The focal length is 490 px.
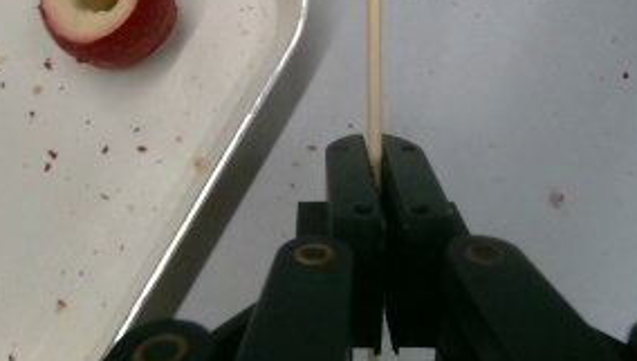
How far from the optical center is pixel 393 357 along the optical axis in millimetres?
122

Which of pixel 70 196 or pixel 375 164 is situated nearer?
pixel 375 164

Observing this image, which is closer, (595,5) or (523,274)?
(523,274)

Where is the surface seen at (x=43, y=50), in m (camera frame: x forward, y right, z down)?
(0.129, -0.075, -0.035)

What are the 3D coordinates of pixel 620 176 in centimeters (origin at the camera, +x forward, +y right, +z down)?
(12.9, 8.0, -0.1)

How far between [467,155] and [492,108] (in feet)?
0.048

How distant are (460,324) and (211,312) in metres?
0.078

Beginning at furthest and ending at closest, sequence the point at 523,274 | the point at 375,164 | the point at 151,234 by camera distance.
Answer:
the point at 151,234 → the point at 375,164 → the point at 523,274

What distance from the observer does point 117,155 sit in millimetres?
127

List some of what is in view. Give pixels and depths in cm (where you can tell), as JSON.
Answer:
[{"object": "small white tray", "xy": [10, 216], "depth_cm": 12.6}, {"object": "thin wooden skewer", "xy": [373, 14]}]

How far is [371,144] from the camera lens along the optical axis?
0.093 m

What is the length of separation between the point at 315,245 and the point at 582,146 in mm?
93

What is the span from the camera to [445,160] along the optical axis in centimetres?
13.0

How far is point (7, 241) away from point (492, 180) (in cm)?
12.7

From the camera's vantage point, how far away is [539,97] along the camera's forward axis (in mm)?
131

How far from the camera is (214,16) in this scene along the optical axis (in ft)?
0.428

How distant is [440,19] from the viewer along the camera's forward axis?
13.3 cm

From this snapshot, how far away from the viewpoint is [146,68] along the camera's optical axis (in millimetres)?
129
